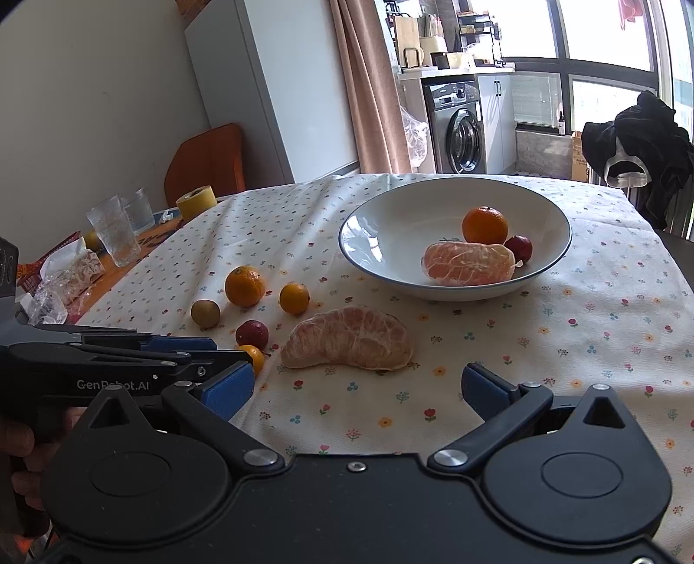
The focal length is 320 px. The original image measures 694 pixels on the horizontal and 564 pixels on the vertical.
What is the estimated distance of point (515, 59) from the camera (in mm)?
1903

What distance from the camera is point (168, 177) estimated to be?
117.7 cm

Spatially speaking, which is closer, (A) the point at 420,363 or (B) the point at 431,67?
(A) the point at 420,363

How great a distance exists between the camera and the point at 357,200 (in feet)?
1.484

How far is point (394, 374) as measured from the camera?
7.80 inches

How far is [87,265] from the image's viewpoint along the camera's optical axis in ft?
1.491

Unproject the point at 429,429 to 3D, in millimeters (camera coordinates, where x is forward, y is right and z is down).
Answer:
(162, 39, 78)

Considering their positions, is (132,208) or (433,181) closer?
(433,181)

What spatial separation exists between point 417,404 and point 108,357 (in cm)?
16.5

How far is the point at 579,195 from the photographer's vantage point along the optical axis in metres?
0.347

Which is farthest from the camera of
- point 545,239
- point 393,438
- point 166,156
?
point 166,156

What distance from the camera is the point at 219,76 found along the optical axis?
0.978m

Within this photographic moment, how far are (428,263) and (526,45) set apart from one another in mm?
2785

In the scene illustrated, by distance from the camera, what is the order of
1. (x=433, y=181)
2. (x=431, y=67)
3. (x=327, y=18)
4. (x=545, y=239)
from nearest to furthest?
(x=545, y=239) < (x=433, y=181) < (x=327, y=18) < (x=431, y=67)

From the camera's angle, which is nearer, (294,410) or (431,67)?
(294,410)

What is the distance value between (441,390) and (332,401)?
0.066m

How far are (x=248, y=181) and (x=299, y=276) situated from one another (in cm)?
106.7

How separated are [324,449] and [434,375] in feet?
0.260

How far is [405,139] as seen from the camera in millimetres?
1263

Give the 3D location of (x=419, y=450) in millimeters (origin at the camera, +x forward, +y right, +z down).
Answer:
(152, 33, 86)

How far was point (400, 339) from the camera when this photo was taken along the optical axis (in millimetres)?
203

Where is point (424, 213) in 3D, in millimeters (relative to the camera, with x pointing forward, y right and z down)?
(338, 73, -78)

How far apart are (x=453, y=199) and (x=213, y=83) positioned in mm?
1224
